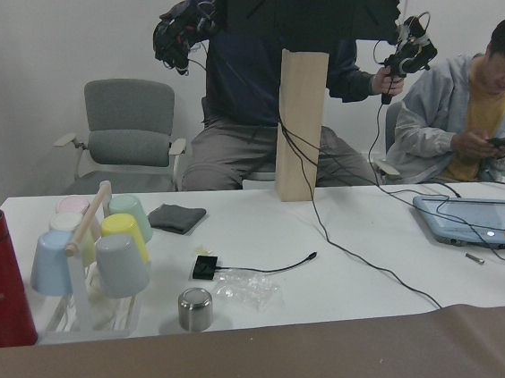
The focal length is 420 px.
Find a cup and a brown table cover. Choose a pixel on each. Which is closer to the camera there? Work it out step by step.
Cup: pixel (124, 273), depth: about 62.9 cm
Brown table cover: pixel (458, 365), depth: about 50.9 cm
Depths: 50.9 < 62.9
Answer: brown table cover
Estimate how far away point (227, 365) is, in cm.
49.6
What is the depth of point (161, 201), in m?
1.138
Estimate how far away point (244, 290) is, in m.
0.803
